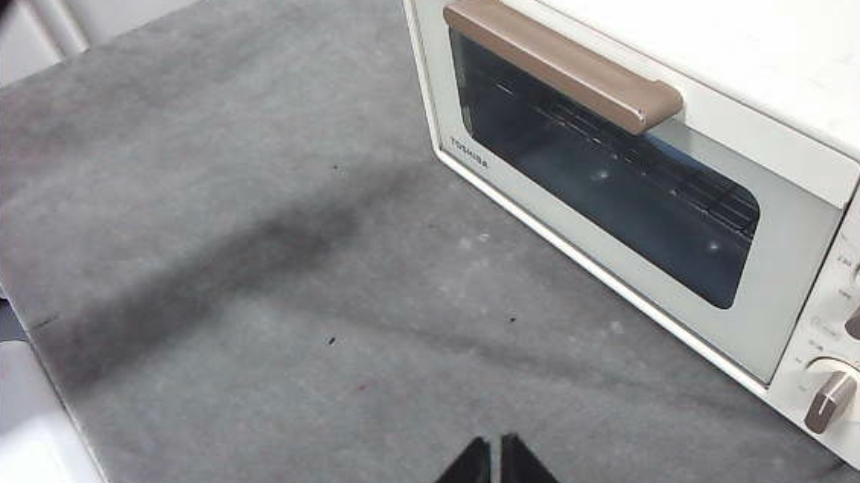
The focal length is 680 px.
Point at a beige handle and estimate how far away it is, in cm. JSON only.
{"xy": [559, 60], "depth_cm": 32.3}
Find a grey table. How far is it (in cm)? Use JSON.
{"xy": [268, 314], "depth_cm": 48.4}
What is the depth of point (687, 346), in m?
0.438
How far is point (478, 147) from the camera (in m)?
0.494
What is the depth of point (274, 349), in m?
0.465
